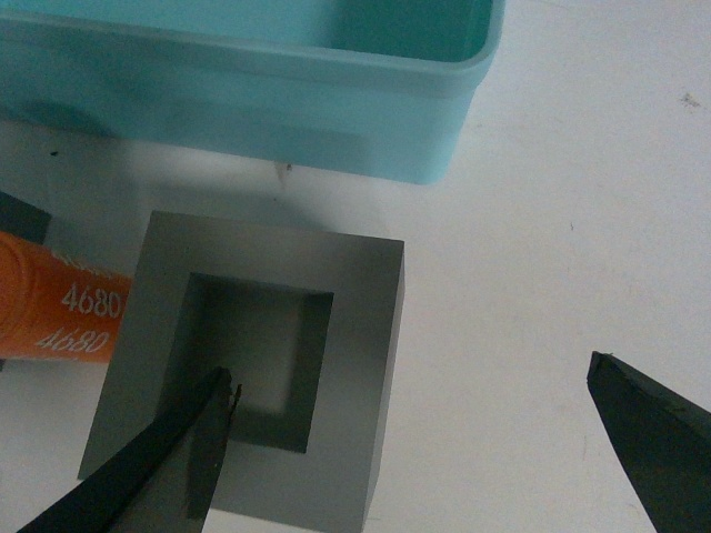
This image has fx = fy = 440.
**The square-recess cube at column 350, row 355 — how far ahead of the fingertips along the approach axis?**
approx. 3 centimeters

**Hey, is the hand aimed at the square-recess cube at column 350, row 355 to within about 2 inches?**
yes

